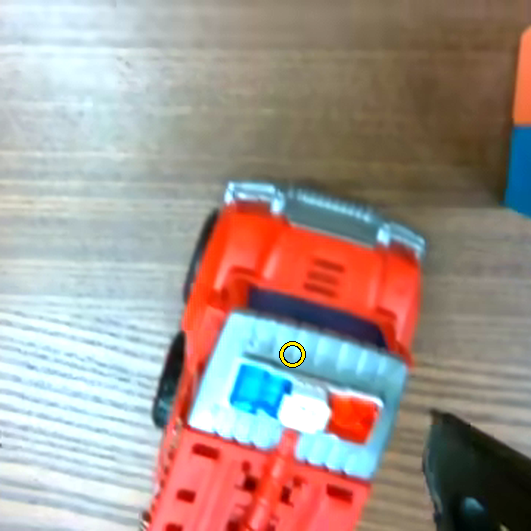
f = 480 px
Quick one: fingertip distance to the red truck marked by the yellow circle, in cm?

2.4 cm

